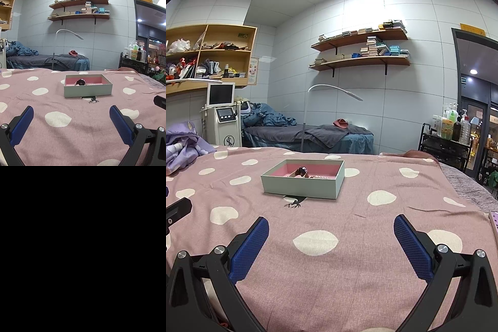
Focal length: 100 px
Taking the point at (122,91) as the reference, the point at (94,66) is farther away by 1.272 m.
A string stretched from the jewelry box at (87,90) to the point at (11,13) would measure 2.022 m.
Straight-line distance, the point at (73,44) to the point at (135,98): 1.617 m.
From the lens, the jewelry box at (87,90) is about 0.376 m away.
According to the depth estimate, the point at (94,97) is 0.384 m from the camera.
